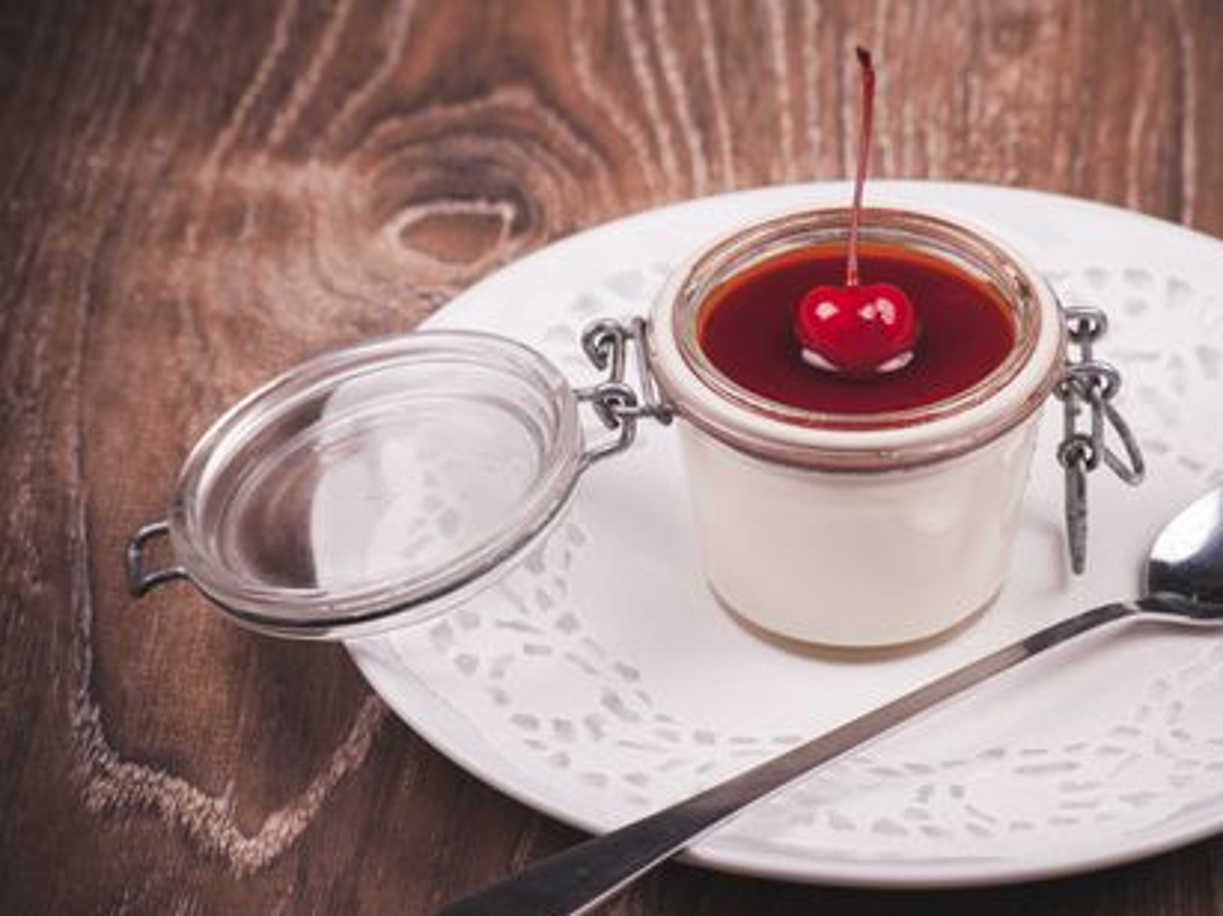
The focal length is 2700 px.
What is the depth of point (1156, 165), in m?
0.57
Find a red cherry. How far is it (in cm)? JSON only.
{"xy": [852, 304], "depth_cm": 41.5}
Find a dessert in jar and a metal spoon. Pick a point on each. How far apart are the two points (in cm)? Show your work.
Dessert in jar: pixel (855, 414), depth ≈ 41.2 cm
Metal spoon: pixel (1182, 584), depth ≈ 44.2 cm
Difference in the image plane ≈ 6.0 cm
Depth difference = 44.2 − 41.2 = 3.0 cm
Straight-line distance = √(difference in the image plane² + depth difference²) = √(6.0² + 3.0²) = 6.7 cm
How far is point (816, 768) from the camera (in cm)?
40.0
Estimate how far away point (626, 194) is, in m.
0.57
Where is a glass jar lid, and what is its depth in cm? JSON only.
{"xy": [370, 486], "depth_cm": 45.2}
